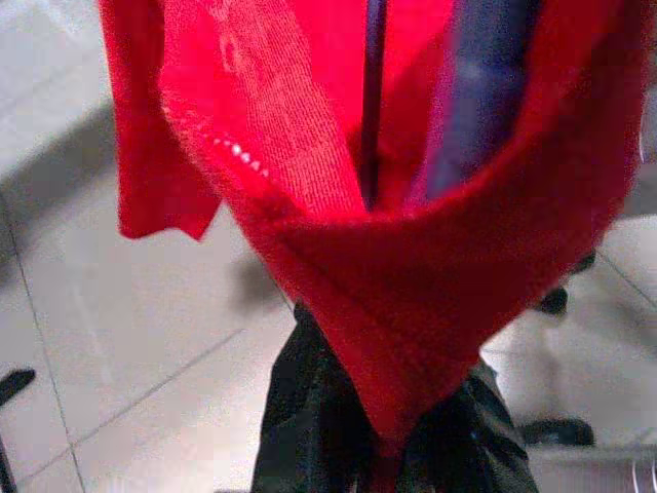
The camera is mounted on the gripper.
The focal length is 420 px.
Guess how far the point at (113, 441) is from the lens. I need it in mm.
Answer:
Roughly 800mm
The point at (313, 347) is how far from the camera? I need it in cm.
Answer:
Roughly 7.0cm
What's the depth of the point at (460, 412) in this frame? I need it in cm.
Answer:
Roughly 6.0cm
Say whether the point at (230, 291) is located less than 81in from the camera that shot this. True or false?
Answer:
True
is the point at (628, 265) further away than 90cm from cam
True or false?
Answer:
False
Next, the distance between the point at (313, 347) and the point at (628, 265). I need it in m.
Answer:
Roughly 0.819m
